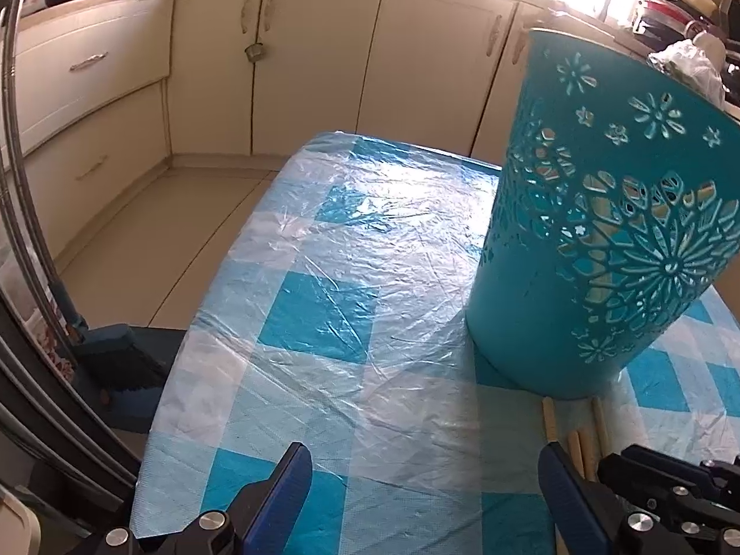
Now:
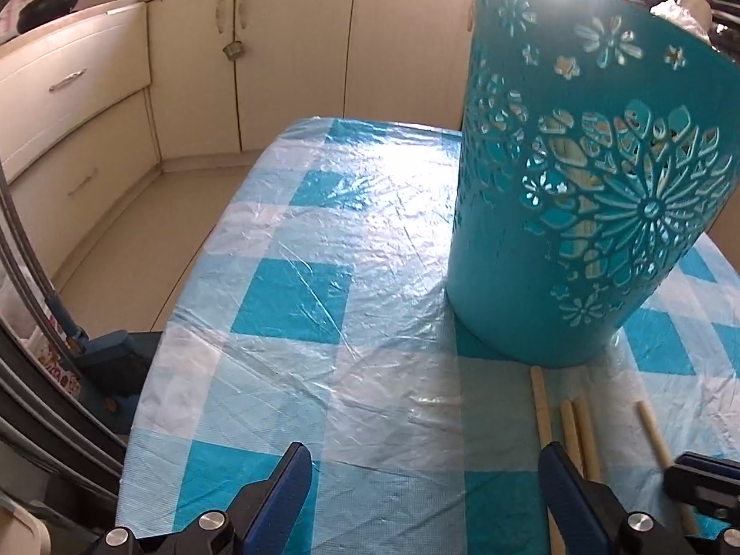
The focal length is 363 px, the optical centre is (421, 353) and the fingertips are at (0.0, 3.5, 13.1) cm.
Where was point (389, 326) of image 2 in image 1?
[414, 350]
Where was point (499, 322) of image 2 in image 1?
[517, 355]
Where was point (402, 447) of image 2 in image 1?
[425, 467]
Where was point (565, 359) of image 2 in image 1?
[574, 392]
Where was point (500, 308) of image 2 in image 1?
[521, 342]
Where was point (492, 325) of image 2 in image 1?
[511, 356]
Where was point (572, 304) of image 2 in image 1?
[589, 344]
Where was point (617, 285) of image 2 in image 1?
[632, 329]
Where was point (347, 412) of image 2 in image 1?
[374, 431]
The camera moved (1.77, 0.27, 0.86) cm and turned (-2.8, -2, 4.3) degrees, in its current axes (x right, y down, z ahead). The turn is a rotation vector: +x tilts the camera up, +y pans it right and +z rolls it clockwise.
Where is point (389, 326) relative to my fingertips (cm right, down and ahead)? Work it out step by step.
In image 1: (414, 350)
Lens distortion: small
With the camera's turn undone = (414, 350) rotated by (2.8, 2, -4.3) degrees = (426, 332)
Shift in x = 426 − 389 = 37 px
Pixels from centre = 426 − 421 = 5 px
Depth = (focal length × move right − pixels from centre × move ahead) ÷ shift = (363 × 1.77 − 5 × 0.86) ÷ 37 = (642.51 − 4.3) ÷ 37 = 638.21 ÷ 37 = 17.2 cm
Right of the camera = (x − centre x) × depth ÷ focal length = (389 − 421) × 17.2 ÷ 363 = -1.5 cm
Down from the camera = (y − centre y) × depth ÷ focal length = (326 − 353) × 17.2 ÷ 363 = -1.3 cm
From the fingertips = (right, down, depth) − fingertips = (-1.5, -1.3, 17.2) − (0.0, 3.5, 13.1) = (-1.5, -4.8, 4.1) cm
Is that point where the fingertips would close? no
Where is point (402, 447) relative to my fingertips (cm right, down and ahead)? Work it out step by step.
In image 1: (425, 467)
Lens distortion: small
With the camera's turn undone = (425, 467) rotated by (2.8, 2, -4.3) degrees = (445, 447)
Shift in x = 445 − 402 = 43 px
Pixels from centre = 445 − 421 = 24 px
Depth = (focal length × move right − pixels from centre × move ahead) ÷ shift = (363 × 1.77 − 24 × 0.86) ÷ 43 = (642.51 − 20.64) ÷ 43 = 621.87 ÷ 43 = 14.5 cm
Right of the camera ≈ -0.8 cm
Down from the camera ≈ 3.9 cm
From the fingertips = (right, down, depth) − fingertips = (-0.8, 3.9, 14.5) − (0.0, 3.5, 13.1) = (-0.8, 0.4, 1.4) cm
Is that point where the fingertips would close? maybe
